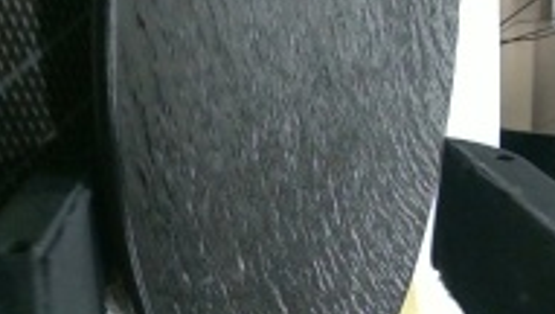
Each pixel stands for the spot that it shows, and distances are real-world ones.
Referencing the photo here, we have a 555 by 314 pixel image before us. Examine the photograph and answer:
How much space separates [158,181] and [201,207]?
0.087 feet

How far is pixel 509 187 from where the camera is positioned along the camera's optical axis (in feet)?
0.283

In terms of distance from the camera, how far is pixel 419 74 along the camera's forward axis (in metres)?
0.233

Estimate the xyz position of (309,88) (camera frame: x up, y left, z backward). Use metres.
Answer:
(0.017, -0.008, -0.161)

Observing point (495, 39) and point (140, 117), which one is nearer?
point (140, 117)

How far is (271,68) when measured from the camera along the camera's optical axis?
0.142m

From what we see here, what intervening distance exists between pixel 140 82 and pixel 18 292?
3.3 cm

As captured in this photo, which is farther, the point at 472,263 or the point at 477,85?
the point at 477,85

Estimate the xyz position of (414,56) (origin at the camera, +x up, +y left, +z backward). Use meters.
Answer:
(0.035, -0.048, -0.226)

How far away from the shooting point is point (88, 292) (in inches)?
3.10

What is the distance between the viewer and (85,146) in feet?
0.338

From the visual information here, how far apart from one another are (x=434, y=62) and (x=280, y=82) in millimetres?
117

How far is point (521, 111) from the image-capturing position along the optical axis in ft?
6.482

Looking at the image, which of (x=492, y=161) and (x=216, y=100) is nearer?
(x=492, y=161)

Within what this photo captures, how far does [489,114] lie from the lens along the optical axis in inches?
21.41

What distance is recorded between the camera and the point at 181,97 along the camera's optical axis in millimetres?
110

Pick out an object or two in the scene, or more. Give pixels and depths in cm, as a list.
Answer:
- dark round plate (280, 111): 14.7 cm
